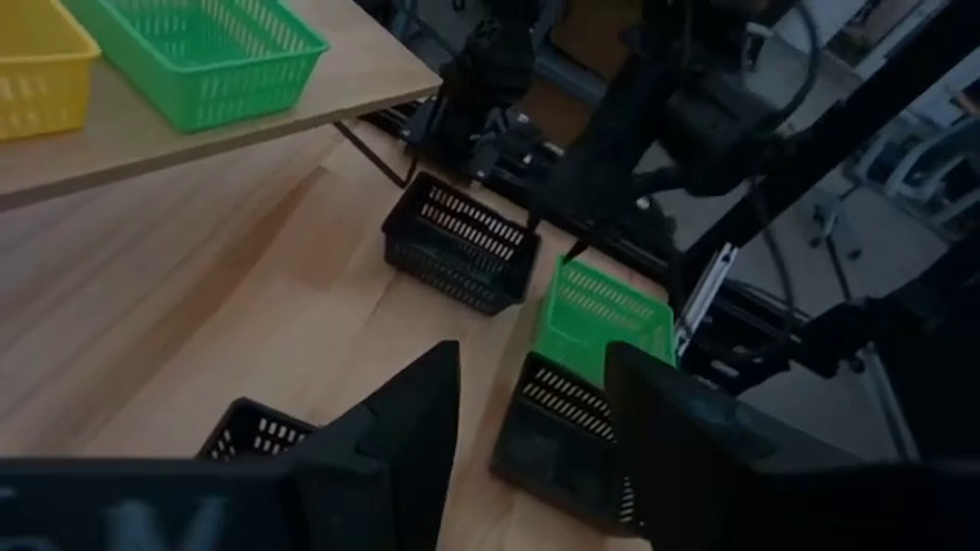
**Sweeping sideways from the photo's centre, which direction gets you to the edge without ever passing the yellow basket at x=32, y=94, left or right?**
right

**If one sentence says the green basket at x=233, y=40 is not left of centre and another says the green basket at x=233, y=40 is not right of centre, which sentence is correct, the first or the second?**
the second

